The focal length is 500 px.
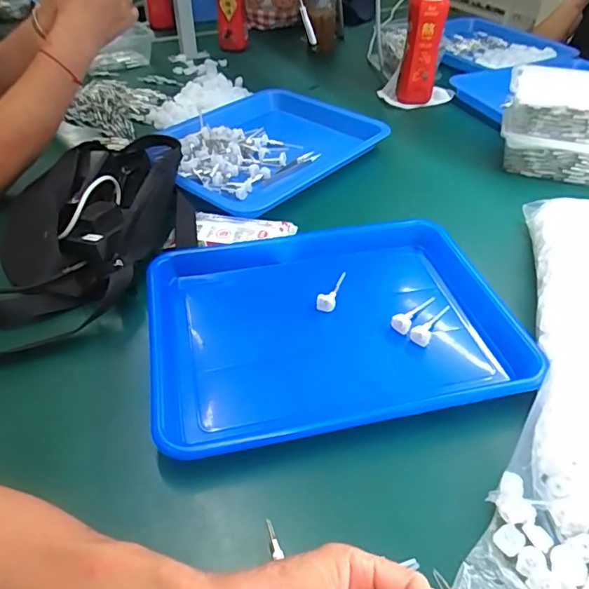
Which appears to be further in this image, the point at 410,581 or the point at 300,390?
the point at 300,390

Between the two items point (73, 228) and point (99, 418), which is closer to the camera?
point (99, 418)

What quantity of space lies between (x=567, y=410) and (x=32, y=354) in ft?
1.54

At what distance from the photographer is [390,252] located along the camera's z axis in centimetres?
56.8

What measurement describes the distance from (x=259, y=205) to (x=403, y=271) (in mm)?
206

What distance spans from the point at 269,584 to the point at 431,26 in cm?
87.4

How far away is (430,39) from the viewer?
0.85 meters

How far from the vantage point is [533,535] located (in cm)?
33.5

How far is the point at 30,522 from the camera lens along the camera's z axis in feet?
0.93

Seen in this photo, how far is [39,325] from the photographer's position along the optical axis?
48.8 cm

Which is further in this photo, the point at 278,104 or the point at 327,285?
the point at 278,104

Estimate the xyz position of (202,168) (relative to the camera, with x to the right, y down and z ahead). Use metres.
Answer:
(-0.128, -0.176, 0.692)

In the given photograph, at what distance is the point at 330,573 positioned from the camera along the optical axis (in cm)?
25.6

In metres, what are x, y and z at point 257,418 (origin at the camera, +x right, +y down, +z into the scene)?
(-0.030, 0.101, 0.403)

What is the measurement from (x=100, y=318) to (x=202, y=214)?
187 mm

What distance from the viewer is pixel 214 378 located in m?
0.44

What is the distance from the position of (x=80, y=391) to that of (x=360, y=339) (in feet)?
0.85

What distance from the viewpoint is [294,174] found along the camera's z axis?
0.70 m

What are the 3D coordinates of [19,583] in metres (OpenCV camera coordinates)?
(-0.146, 0.153, 0.263)

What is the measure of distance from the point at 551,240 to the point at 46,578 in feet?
1.70

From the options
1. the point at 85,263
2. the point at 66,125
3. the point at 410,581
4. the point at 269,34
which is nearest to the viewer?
the point at 410,581

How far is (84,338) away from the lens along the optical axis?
0.48 metres

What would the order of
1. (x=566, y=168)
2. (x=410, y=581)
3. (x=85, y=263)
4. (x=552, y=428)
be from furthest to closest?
(x=566, y=168), (x=85, y=263), (x=552, y=428), (x=410, y=581)
